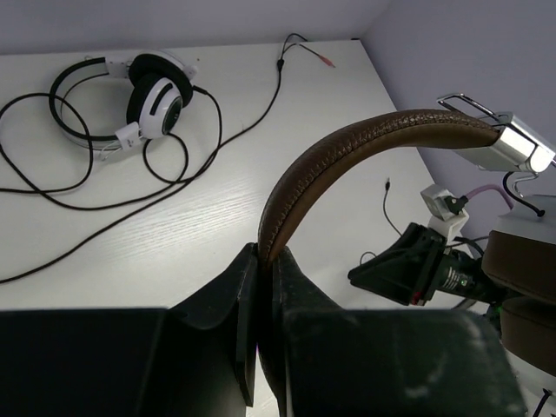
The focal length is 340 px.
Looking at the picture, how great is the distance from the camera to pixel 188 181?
0.560 m

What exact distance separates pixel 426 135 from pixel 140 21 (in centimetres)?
58.4

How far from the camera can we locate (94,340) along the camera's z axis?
0.031 meters

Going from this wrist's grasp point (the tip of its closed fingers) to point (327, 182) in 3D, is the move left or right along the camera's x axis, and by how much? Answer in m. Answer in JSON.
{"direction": "right", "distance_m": 0.022}

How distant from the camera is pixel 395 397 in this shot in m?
0.028

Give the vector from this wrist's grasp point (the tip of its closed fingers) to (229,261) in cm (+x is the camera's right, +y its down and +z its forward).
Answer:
(-7.6, 6.1, 40.3)

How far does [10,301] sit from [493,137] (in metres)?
0.518

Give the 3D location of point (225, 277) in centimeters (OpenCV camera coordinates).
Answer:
(-1.6, 1.9, 10.1)

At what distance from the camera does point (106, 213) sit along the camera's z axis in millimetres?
491

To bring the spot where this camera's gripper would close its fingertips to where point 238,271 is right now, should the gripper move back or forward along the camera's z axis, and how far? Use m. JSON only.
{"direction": "back", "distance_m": 0.043}

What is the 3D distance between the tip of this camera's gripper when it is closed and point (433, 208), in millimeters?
366

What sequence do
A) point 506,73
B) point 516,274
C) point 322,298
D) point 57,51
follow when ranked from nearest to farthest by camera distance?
point 322,298, point 516,274, point 57,51, point 506,73

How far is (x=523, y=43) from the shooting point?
0.634 meters

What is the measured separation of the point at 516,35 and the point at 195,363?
830 millimetres

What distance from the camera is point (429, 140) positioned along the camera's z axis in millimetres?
127

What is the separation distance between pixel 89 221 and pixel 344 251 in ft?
1.437

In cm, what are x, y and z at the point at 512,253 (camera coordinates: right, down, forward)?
(10.7, 1.8, 15.6)

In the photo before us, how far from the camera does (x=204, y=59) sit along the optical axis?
654 mm

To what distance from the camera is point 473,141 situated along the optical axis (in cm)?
12.9

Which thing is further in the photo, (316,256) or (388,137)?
(316,256)

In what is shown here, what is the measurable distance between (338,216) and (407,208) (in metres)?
0.198

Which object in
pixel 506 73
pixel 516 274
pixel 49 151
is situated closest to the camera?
pixel 516 274

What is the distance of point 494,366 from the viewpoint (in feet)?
0.097

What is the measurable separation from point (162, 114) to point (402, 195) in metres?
0.547

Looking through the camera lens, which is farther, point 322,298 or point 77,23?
point 77,23

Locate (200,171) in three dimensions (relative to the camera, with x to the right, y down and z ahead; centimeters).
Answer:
(-13.5, -7.1, 57.3)

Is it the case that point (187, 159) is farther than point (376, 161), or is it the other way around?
point (376, 161)
